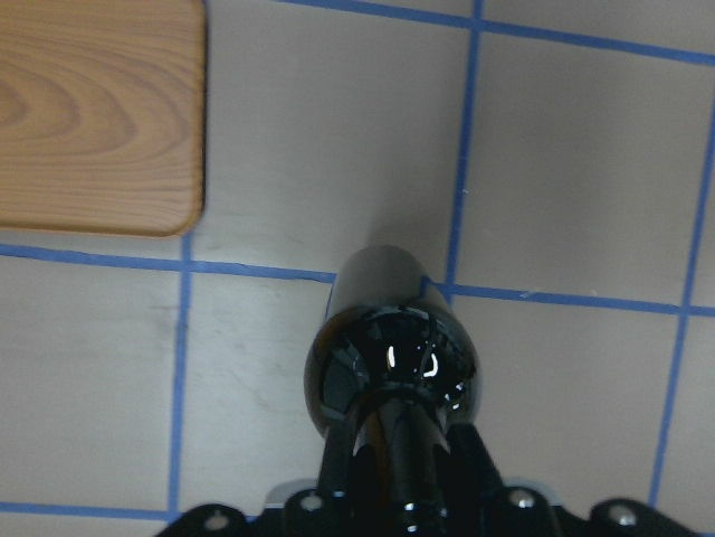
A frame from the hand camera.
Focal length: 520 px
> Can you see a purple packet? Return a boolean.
False
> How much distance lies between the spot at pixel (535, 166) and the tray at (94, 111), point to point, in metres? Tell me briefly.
The Euclidean distance from the spot at pixel (535, 166) to the tray at (94, 111) measures 0.395 meters.
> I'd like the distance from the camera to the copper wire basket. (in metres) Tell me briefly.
The camera can't see the copper wire basket from here.
